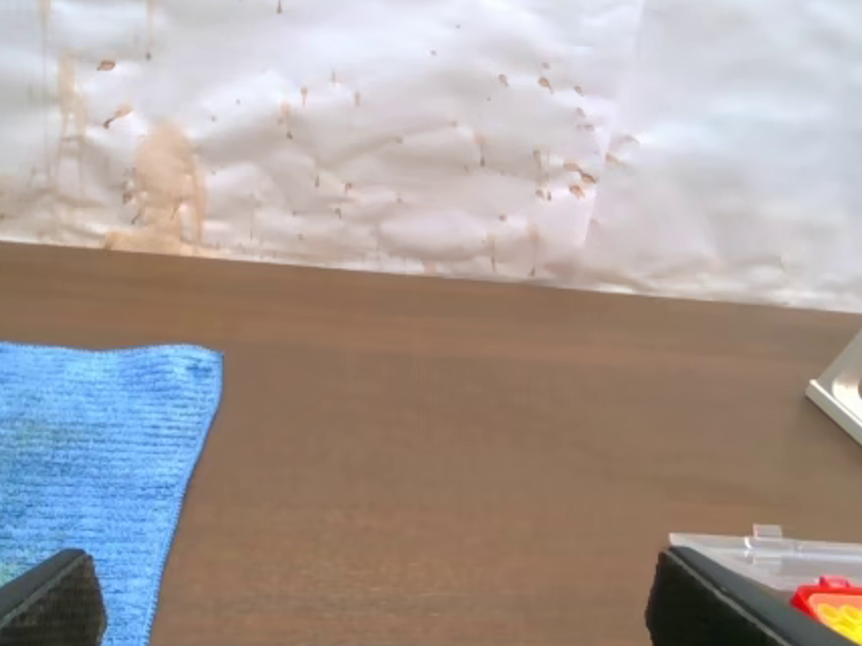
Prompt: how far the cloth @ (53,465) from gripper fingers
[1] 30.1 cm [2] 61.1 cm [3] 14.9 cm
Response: [1]

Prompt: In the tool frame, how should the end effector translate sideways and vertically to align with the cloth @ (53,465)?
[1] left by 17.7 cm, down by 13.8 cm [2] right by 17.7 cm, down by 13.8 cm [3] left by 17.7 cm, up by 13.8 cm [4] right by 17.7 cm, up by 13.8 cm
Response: [1]

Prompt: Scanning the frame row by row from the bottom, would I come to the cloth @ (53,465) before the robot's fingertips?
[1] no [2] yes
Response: [1]

